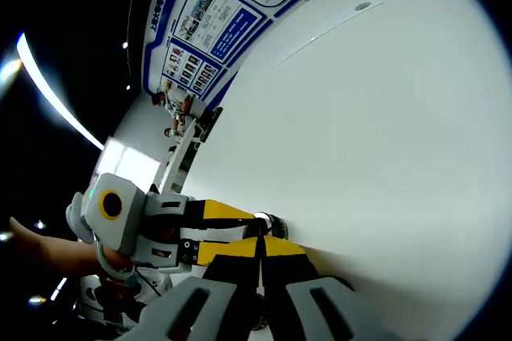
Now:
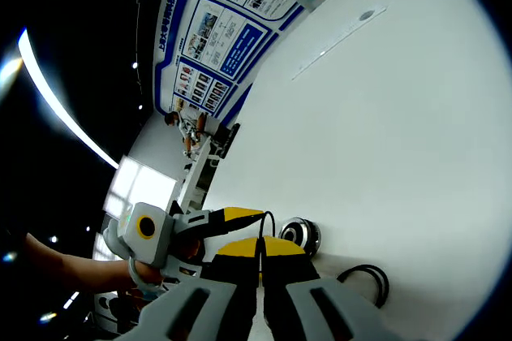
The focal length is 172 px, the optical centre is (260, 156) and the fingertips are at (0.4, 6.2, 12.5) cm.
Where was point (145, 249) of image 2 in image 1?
[110, 232]
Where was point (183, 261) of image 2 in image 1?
[156, 242]
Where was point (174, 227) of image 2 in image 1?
[144, 208]
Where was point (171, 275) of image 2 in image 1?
[143, 260]
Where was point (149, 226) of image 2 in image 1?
[115, 204]
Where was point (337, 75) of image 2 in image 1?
[324, 62]
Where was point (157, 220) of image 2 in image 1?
[124, 197]
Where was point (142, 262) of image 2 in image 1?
[109, 247]
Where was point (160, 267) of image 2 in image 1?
[129, 253]
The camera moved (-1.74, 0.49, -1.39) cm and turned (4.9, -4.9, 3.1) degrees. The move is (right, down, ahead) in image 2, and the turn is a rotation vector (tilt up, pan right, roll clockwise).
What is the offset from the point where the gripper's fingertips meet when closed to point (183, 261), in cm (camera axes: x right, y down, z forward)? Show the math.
Match in image 1: (156, 242)
Lens distortion: too large to triangulate
Depth by eye ≈ 16.1 cm
Right of the camera ≈ -9.1 cm
Down from the camera ≈ 12.6 cm
Offset = (right, down, depth) − fingertips = (-9.1, 12.6, 16.1) − (0.4, 6.2, 12.5) = (-9.5, 6.4, 3.6) cm
Is that point where the fingertips would close? no
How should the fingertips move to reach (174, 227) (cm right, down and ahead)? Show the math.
Match in image 1: (144, 208)
Lens distortion: too large to triangulate
Depth by eye ≈ 19.1 cm
Right of the camera ≈ -11.3 cm
Down from the camera ≈ 9.4 cm
Offset = (right, down, depth) − fingertips = (-11.3, 9.4, 19.1) − (0.4, 6.2, 12.5) = (-11.7, 3.2, 6.6) cm
Is that point where the fingertips would close? no
